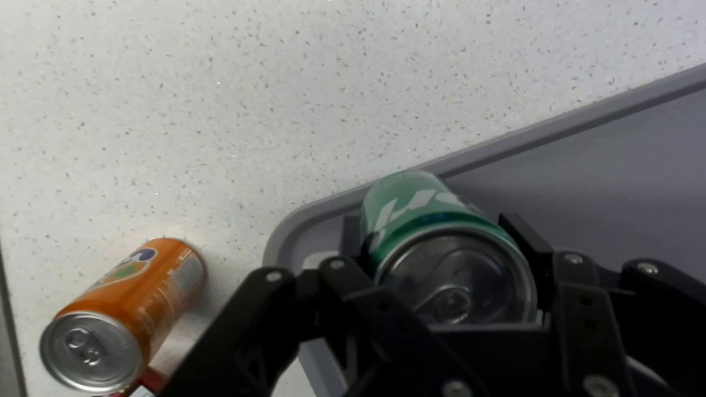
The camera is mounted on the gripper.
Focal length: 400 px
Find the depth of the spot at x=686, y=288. around 10.9 cm
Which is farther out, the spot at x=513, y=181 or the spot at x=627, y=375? the spot at x=513, y=181
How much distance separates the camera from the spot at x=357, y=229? around 15.0 cm
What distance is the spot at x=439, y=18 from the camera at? around 27.5 cm
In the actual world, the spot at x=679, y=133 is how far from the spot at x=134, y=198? around 41.4 cm
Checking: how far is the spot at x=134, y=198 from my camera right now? around 30.9 cm
